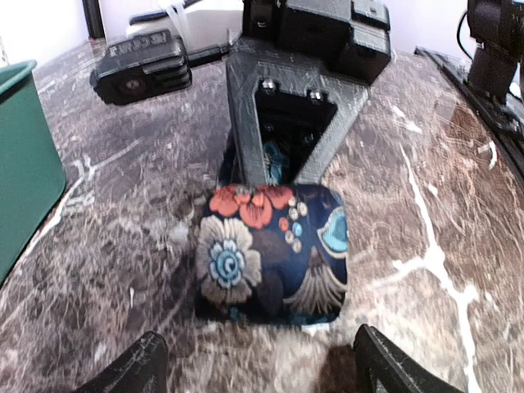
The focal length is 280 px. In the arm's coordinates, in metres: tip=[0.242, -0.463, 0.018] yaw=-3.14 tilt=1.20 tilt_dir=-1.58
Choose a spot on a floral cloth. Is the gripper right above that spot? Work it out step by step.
Floral cloth: pixel (272, 250)
Where the gripper would land: (261, 346)
Gap right in the image ≈ 0.002 m
Gap up in the image ≈ 0.016 m
Image right, in the arm's axes = (cos(yaw), sin(yaw)) = (cos(-3.14), sin(-3.14)) = (-1.000, -0.002)
Image up, in the arm's axes = (-sin(yaw), cos(yaw)) = (0.002, -1.000)
Move = gap right * image right + gap up * image up = 0.002 * (-1.000, -0.002) + 0.016 * (0.002, -1.000) = (-0.002, -0.016) m
New position = tip + move = (0.242, -0.463) + (-0.002, -0.016) = (0.240, -0.479) m
Length of the move = sqrt((-0.002)^2 + (-0.016)^2) = 0.016 m
Lined up (within 0.02 m)? 0.016 < 0.02, so yes
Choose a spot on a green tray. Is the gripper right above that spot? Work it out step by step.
Green tray: pixel (31, 171)
Where the gripper would land: (261, 346)
Gap right in the image ≈ -0.127 m
Gap up in the image ≈ 0.069 m
Image right, in the arm's axes = (cos(yaw), sin(yaw)) = (cos(-3.14), sin(-3.14)) = (-1.000, -0.002)
Image up, in the arm's axes = (-sin(yaw), cos(yaw)) = (0.002, -1.000)
Move = gap right * image right + gap up * image up = -0.127 * (-1.000, -0.002) + 0.069 * (0.002, -1.000) = (0.127, -0.069) m
New position = tip + move = (0.242, -0.463) + (0.127, -0.069) = (0.369, -0.532) m
Length of the move = sqrt(0.127^2 + (-0.069)^2) = 0.145 m
Lined up (within 0.02 m)? 0.145 >= 0.02, so no
